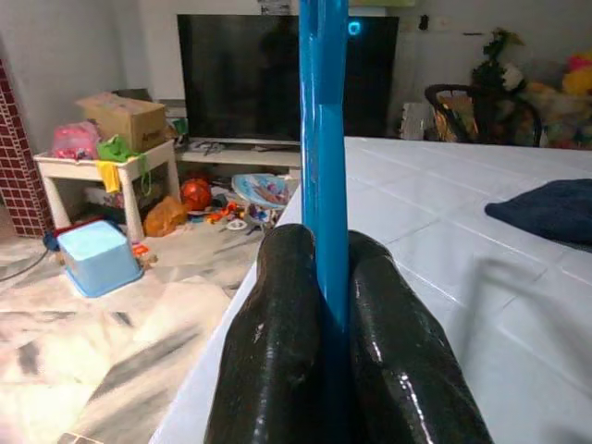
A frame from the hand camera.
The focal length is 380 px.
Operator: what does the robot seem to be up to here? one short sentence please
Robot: it's hard to say for sure, but it may be about to handle the dark cloth lying on the white tiled surface.
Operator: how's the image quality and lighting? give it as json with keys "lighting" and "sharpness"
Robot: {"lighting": "bright indoor light", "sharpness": "a bit soft and grainy"}
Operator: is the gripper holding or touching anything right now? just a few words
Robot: nothing that i can clearly see
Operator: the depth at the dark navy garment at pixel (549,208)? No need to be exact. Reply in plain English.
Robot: I'd estimate 36 cm.
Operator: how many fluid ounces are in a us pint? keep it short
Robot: 16 fluid ounces
